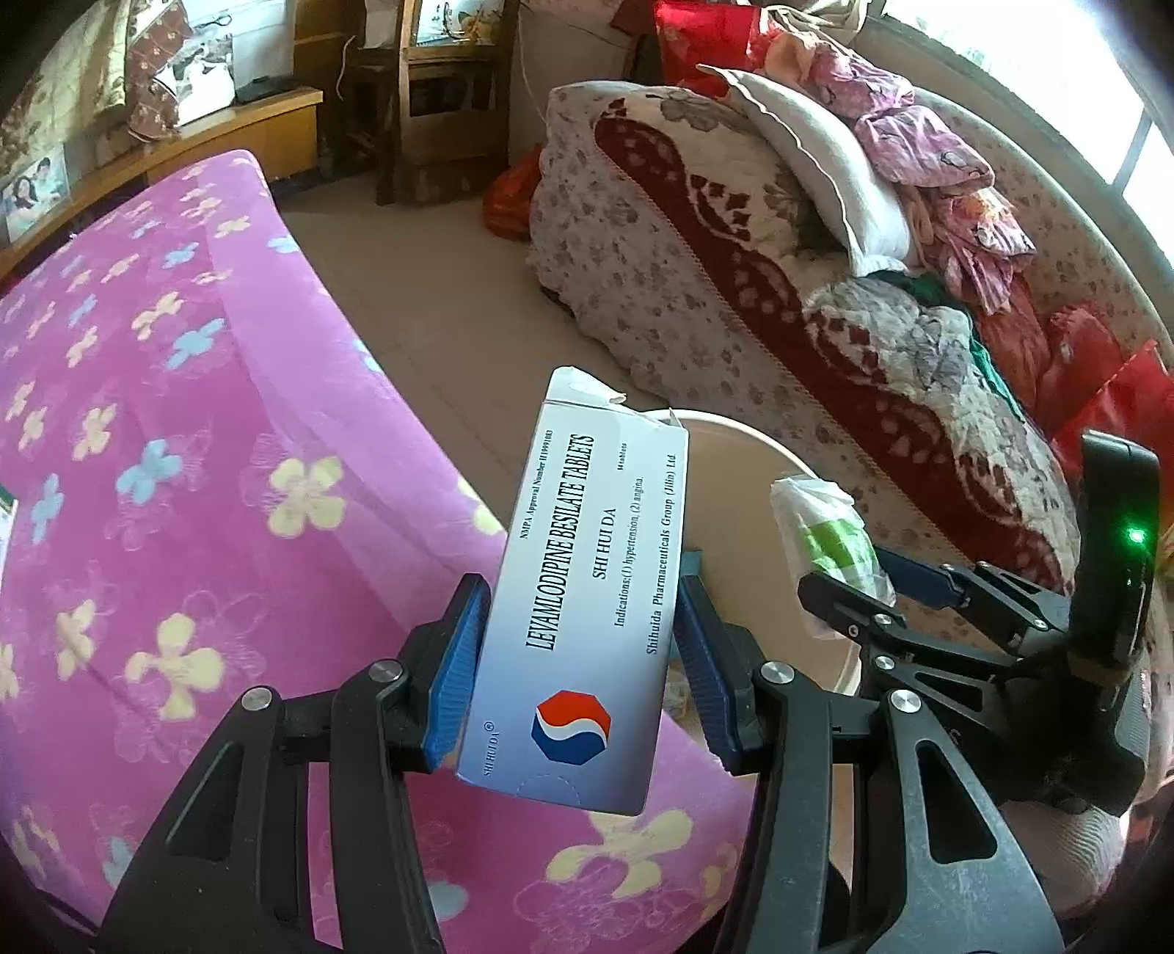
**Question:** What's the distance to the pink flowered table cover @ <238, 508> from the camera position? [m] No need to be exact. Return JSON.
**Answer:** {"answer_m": 0.15}

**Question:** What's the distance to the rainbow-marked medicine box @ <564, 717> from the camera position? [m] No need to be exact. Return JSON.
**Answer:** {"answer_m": 0.09}

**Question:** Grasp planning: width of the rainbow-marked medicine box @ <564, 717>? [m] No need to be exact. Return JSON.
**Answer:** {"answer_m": 0.04}

